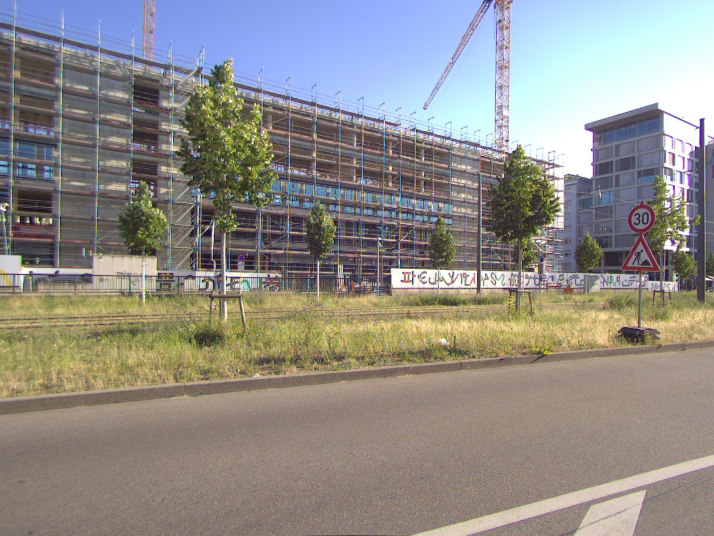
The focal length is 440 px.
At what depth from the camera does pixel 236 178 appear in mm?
9505

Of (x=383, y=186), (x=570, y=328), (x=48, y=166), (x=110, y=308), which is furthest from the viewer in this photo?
(x=383, y=186)

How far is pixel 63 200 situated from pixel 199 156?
36.3m

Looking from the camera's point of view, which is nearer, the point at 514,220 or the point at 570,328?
the point at 570,328

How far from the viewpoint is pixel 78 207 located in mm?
38145

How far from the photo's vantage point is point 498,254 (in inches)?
2653

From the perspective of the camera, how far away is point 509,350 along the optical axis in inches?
284

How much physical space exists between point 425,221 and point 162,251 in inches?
1305

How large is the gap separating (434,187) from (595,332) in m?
56.8

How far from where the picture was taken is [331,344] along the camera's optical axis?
8.14 m

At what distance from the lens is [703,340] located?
381 inches

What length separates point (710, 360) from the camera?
7.75 meters

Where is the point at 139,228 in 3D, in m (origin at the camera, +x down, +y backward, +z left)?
(-1.86, -21.83, 10.75)

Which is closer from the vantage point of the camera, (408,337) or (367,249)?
(408,337)

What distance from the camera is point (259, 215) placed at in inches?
1840

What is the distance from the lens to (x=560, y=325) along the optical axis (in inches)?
436

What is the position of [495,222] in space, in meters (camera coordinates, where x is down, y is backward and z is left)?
(-1.48, -14.80, -4.68)

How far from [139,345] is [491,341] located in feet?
21.5

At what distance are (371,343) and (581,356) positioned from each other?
372 centimetres

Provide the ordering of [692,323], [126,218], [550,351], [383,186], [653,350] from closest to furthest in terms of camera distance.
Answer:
1. [550,351]
2. [653,350]
3. [692,323]
4. [126,218]
5. [383,186]

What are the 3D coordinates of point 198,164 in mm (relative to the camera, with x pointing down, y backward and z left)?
(-2034, -9000, 3227)

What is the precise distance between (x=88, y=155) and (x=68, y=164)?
1.98 metres

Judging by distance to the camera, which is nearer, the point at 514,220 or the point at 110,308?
the point at 514,220
